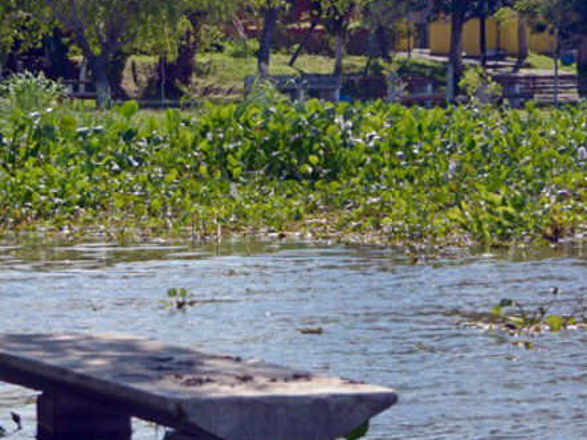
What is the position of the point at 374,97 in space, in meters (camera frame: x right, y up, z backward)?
(2.87, 4.36, -60.58)

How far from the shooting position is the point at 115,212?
21030 mm

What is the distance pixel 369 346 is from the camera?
12060mm

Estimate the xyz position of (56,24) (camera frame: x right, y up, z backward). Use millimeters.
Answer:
(-7304, 6018, -52487)

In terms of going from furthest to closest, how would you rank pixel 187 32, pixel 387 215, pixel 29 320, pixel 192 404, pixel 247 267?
1. pixel 187 32
2. pixel 387 215
3. pixel 247 267
4. pixel 29 320
5. pixel 192 404

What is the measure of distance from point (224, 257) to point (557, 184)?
531 cm

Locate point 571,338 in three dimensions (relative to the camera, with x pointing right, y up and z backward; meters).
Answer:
(2.03, -0.87, -12.44)

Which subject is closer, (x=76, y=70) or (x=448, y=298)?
(x=448, y=298)

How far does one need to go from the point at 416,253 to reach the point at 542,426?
8.55 meters

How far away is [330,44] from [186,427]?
65046 mm

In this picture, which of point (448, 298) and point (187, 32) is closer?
point (448, 298)

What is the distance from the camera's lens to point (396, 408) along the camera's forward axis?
9.89m

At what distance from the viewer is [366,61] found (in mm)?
72654

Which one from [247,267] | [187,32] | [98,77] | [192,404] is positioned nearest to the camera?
[192,404]

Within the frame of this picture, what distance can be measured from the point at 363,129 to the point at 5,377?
14.6 m

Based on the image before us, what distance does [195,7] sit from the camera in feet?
168

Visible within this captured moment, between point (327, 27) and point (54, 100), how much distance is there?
43258 mm

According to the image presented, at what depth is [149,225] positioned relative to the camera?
20217 millimetres

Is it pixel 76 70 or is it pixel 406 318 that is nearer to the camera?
pixel 406 318

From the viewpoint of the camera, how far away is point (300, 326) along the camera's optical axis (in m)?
13.0

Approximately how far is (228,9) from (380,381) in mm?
42469

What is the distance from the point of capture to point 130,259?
57.9 ft

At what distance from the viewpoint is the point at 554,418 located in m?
9.61
